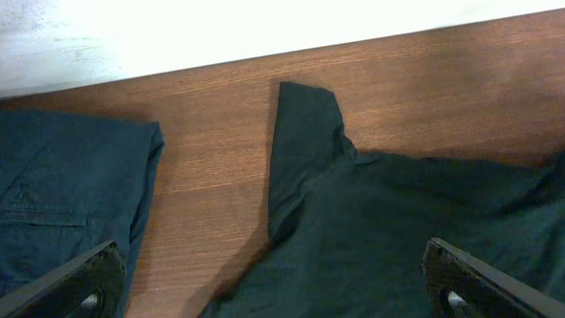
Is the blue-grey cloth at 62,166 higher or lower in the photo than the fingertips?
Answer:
Higher
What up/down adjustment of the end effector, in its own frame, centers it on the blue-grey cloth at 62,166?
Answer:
Down by 85 millimetres
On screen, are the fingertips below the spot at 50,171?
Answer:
Yes
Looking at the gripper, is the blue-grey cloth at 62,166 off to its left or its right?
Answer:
Left
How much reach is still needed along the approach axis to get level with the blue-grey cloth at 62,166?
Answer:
About 203 millimetres
